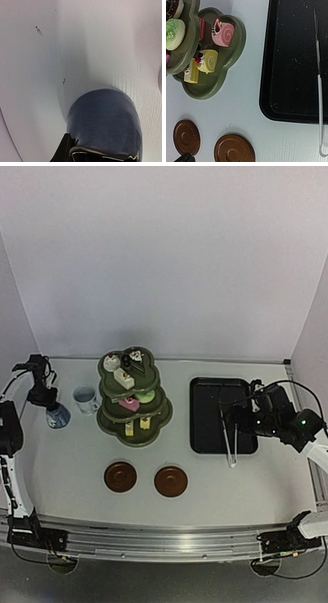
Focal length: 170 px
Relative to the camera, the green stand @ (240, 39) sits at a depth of 41.9 centimeters.
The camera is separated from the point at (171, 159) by 49.2 centimeters.
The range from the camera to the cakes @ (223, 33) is 41.2 centimeters.
